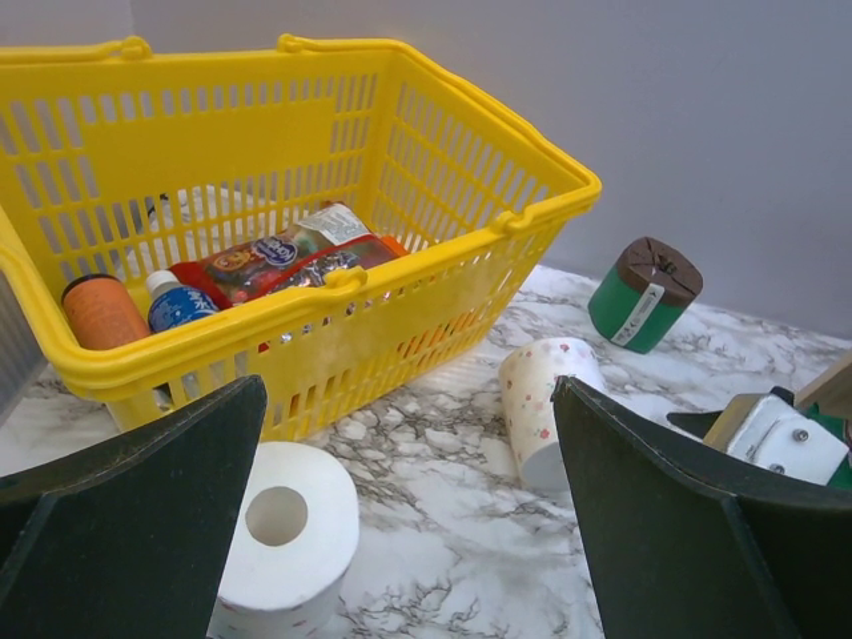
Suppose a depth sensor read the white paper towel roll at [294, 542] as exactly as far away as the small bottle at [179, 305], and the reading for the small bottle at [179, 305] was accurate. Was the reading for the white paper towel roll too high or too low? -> too high
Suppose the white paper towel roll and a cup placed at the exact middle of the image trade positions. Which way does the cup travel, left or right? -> left
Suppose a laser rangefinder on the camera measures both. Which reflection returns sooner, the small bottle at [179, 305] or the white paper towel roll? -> the white paper towel roll
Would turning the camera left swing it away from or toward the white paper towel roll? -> toward
